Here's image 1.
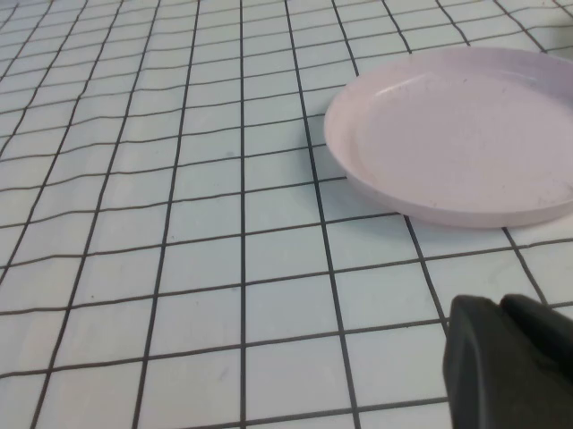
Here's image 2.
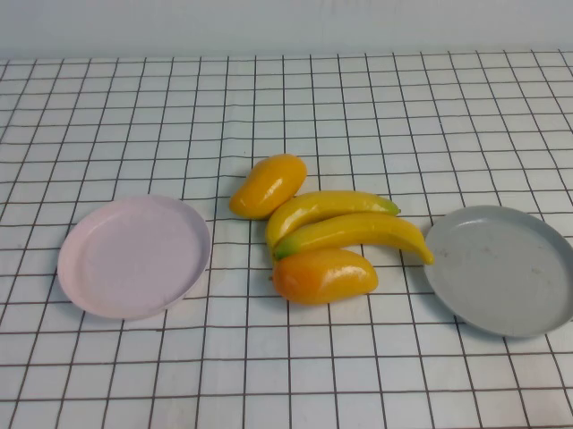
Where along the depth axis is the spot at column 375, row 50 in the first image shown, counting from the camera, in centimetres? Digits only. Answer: 47.2
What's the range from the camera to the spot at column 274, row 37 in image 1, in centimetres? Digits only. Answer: 52.2
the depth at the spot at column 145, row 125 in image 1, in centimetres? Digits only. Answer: 43.3
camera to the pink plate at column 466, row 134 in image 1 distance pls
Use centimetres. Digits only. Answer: 35.9
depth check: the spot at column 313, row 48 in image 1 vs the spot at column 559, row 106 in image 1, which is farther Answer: spot at column 313, row 48 in image 1
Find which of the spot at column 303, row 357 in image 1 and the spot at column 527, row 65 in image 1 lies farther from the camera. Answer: spot at column 527, row 65 in image 1
